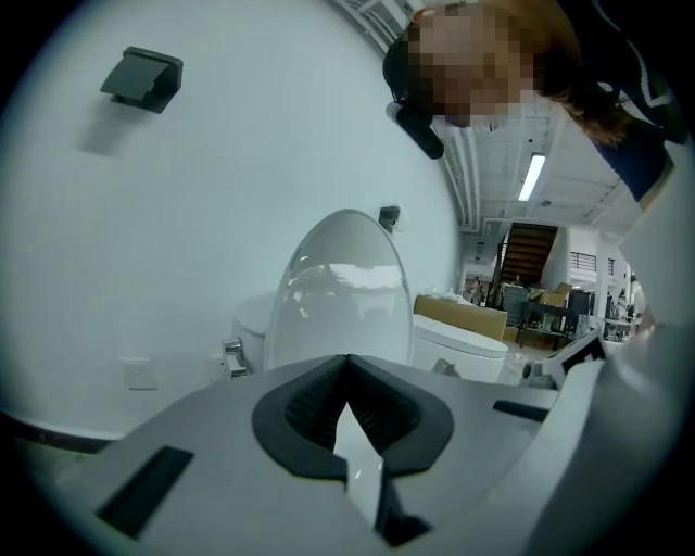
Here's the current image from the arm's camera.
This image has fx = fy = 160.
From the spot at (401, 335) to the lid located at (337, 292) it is 0.2 meters.
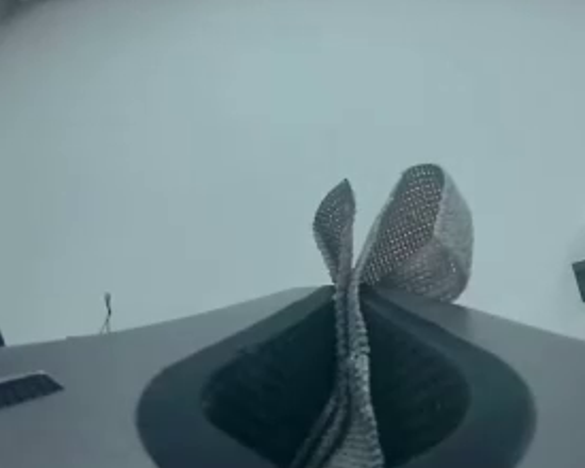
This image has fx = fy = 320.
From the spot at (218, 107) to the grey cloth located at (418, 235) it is 0.9 meters.
